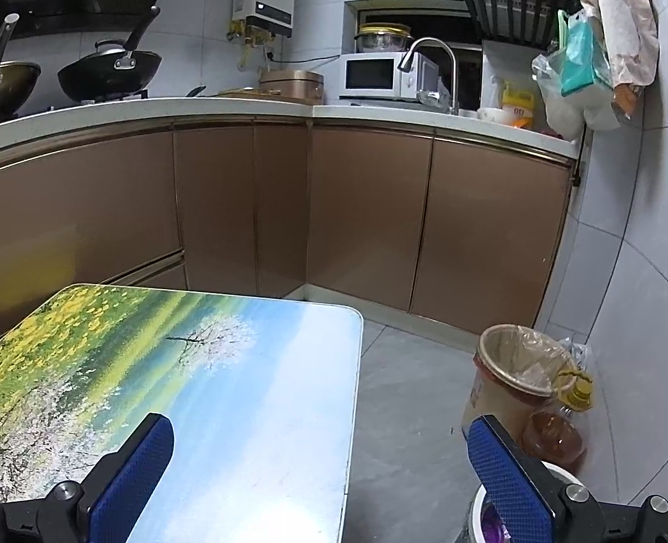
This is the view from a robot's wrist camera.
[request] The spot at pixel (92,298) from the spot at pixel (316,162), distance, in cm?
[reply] roughly 93.4 cm
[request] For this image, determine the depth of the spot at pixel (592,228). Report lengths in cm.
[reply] Looks like 71.5 cm.
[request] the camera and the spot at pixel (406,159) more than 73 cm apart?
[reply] Yes
